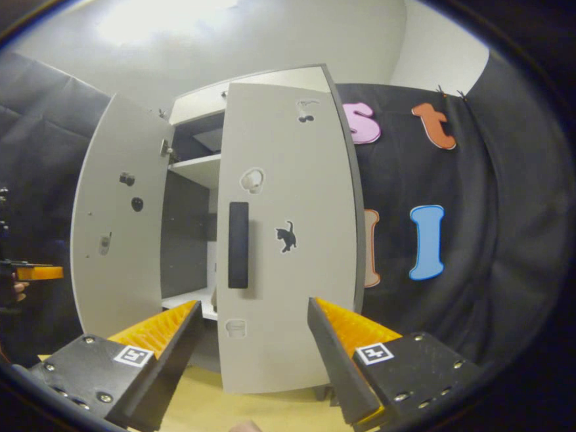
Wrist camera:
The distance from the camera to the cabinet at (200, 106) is 56.2 cm.
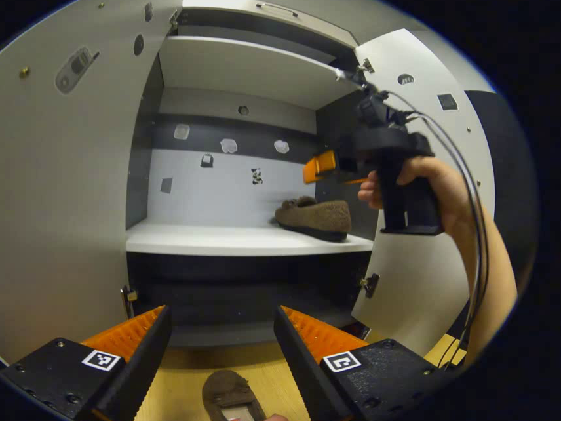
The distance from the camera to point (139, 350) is 6.5 cm.
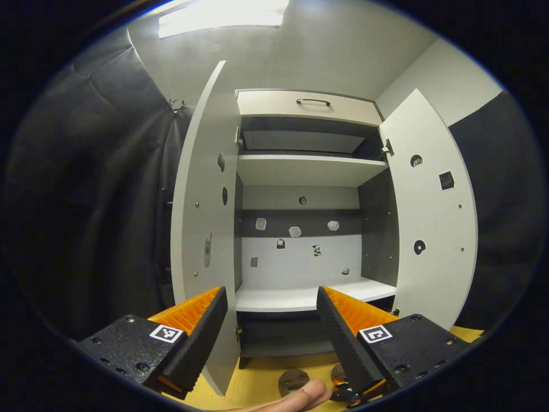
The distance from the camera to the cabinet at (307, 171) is 58.4 cm.
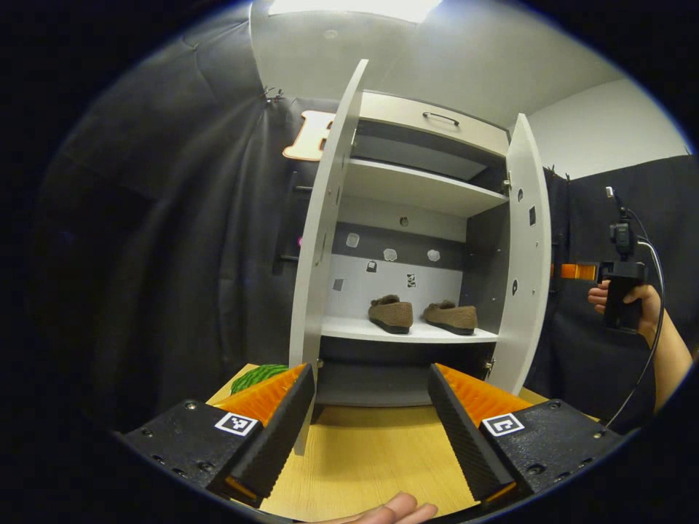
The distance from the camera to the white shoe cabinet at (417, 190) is 63.5 cm.
